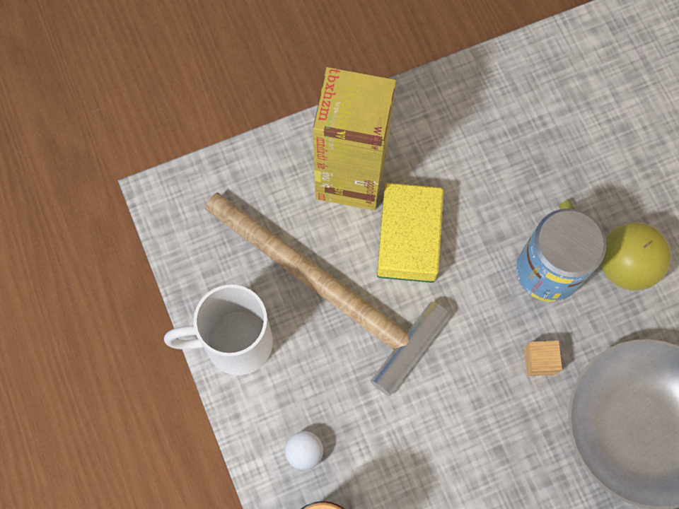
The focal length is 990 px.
**Question:** Need to know if the block at (x=542, y=358) is further from the camera than point (x=167, y=426).
**Answer:** no

**Question:** Need to know if the bowl at (x=630, y=422) is further from the camera than point (x=315, y=32).
**Answer:** no

**Question:** Which is farther from the spot the photo was taken from, the box at (x=351, y=137) or point (x=500, y=172)?
**Answer:** point (x=500, y=172)

**Question:** What's the straight distance from point (x=500, y=172) over to point (x=419, y=319)? Answer in centimetres. Leave out the unit.
**Answer:** 20.6

**Question:** distance from the sponge at (x=410, y=232) to the box at (x=351, y=137)? Answer in centimetres. Leave out the unit.
**Answer:** 17.4

